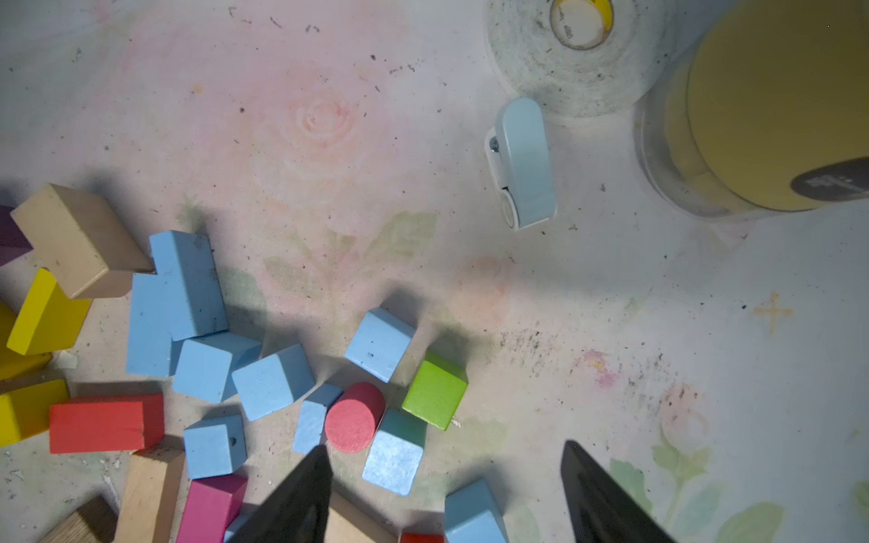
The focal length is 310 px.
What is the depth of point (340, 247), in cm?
21.0
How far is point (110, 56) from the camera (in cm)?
21.1
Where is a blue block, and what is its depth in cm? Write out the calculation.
Position in the image: (381, 340)
Edges: (357, 330), (402, 356)
Size in the image = √((402 − 357)² + (356 − 330)²) = 52 px
Real size ≈ 3.0 cm
Distance = focal length × real size ÷ size in the image = 310 × 3.0 ÷ 52 = 17.9 cm
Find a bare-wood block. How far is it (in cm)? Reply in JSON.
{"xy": [155, 472], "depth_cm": 19.7}
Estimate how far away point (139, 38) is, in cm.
21.1
